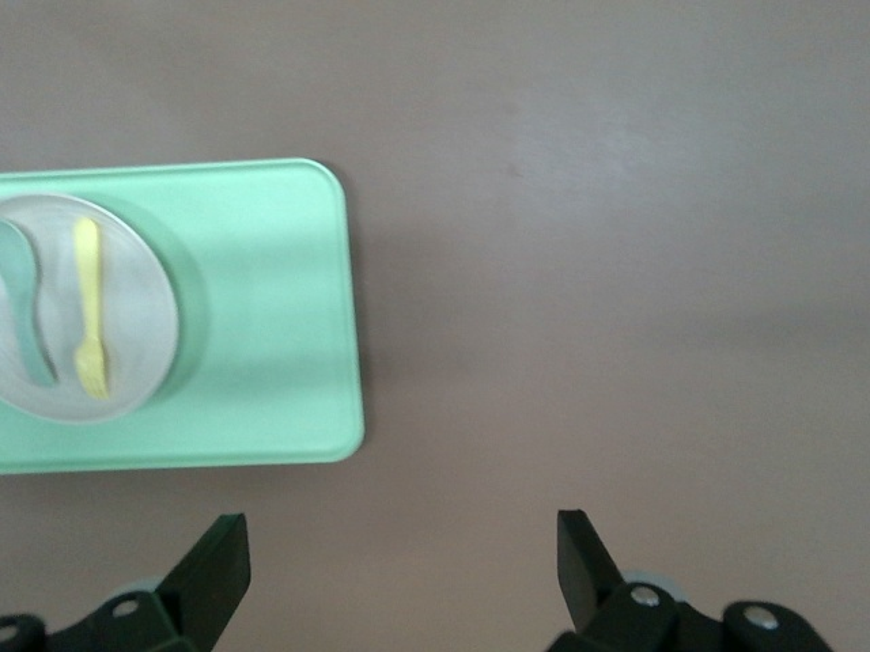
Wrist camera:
With 12 o'clock as straight ahead, which is closer to the direction of the tray located at x=246, y=237 for a viewer at the camera looking where it looks: 9 o'clock or 3 o'clock?
=> 9 o'clock
Would you need to subtract from the tray located at x=246, y=237's x-coordinate to reach the centre's x?
=> No
Which vertical rule-of-thirds line is the plate located at x=140, y=311 farther from: right or left?
=> Right
If the camera pans left, does the plate located at x=140, y=311 leave the frame later or earlier than whatever is at the centre right now?
=> Later
